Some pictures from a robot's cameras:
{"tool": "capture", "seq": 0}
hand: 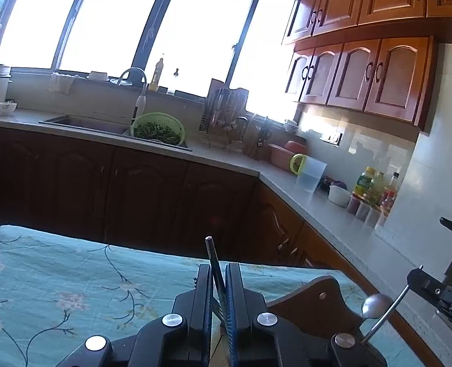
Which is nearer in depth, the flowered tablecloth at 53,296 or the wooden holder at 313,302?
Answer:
The wooden holder.
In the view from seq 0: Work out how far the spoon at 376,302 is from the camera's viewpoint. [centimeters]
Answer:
21.1 cm from the camera.
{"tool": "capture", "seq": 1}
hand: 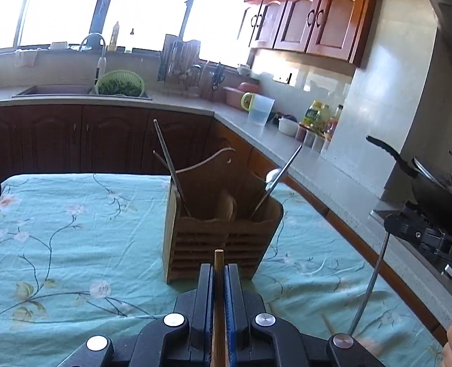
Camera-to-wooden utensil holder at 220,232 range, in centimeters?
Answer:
It's 33.5 cm away.
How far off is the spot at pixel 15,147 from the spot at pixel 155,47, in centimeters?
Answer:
Straight line: 137.2 cm.
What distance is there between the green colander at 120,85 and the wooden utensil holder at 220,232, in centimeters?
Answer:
152.1 cm
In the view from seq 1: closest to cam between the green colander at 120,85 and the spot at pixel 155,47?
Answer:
The green colander at 120,85 is closer.
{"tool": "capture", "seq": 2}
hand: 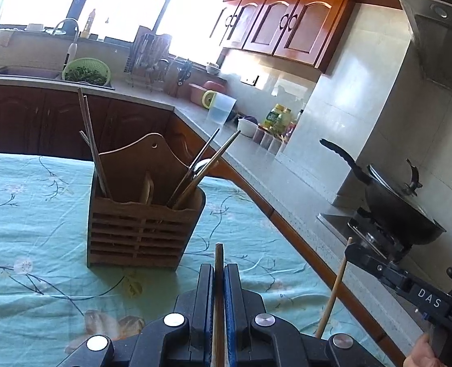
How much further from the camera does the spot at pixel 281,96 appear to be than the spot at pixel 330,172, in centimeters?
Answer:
About 54.5 cm.
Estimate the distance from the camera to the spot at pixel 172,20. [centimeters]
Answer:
The depth is 186.9 cm.
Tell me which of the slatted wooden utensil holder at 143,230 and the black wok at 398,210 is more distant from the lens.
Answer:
The more distant is the black wok.
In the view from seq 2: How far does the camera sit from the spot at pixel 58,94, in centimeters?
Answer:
I'd estimate 108.4 cm.
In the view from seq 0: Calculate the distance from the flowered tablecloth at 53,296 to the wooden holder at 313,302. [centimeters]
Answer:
Around 31.5 cm, point to point.
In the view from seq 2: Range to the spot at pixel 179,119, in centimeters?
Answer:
Its depth is about 139.3 cm.
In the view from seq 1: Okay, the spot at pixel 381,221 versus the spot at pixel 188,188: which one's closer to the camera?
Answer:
The spot at pixel 188,188, by the look of it.
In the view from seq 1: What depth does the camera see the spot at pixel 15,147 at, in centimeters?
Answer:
Approximately 105.3 cm.
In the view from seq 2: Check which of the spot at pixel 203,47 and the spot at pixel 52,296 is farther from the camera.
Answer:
My answer is the spot at pixel 203,47.
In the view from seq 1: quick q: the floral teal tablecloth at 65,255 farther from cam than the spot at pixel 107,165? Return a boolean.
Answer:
False
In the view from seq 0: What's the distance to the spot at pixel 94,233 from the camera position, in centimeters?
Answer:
Maybe 122.7 cm.
